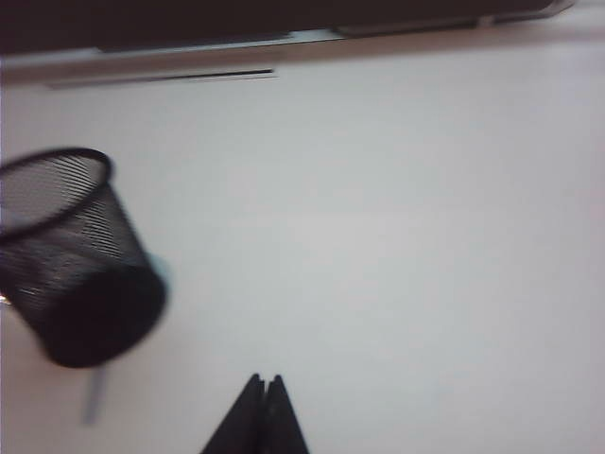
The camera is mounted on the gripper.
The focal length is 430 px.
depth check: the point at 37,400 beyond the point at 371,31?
No
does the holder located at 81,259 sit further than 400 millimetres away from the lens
No
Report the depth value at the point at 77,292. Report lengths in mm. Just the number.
242
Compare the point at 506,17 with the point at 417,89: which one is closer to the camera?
point at 417,89
